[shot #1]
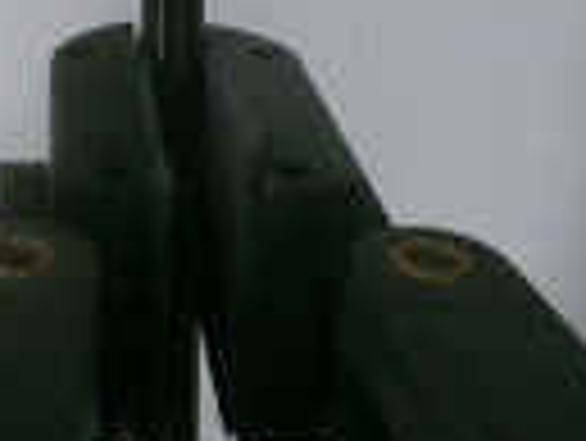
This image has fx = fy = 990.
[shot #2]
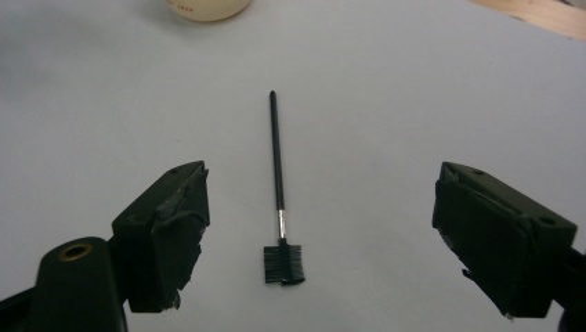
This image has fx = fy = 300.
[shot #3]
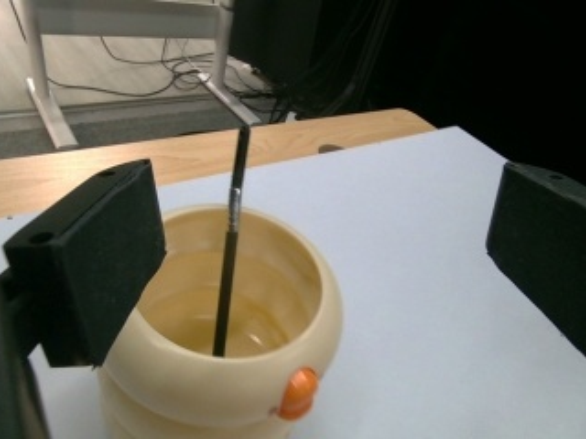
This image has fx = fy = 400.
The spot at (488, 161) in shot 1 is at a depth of 7.9 in.
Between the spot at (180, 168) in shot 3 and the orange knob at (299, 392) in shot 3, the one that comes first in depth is the orange knob at (299, 392) in shot 3.
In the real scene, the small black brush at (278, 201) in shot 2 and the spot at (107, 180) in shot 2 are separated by 5.3 in, point to point.
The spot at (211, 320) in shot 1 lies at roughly 3.8 in from the camera.
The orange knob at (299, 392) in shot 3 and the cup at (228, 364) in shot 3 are 1.1 in apart.
